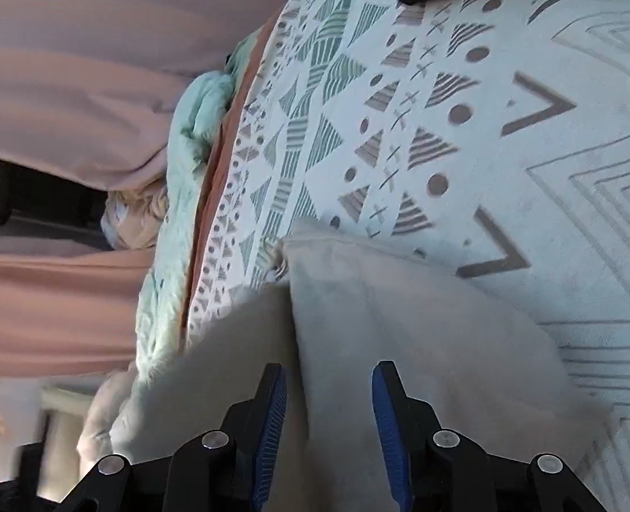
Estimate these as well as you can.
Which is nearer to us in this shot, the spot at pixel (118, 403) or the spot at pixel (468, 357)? the spot at pixel (468, 357)
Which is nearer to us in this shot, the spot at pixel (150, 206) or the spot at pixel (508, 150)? the spot at pixel (508, 150)
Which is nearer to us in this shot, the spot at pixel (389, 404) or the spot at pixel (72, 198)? the spot at pixel (389, 404)
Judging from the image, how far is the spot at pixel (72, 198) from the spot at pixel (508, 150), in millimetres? 2010 millimetres
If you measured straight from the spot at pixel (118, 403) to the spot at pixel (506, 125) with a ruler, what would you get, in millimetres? 1688 millimetres
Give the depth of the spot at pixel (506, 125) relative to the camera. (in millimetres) 160 millimetres
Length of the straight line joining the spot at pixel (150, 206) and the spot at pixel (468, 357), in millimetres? 1458 millimetres
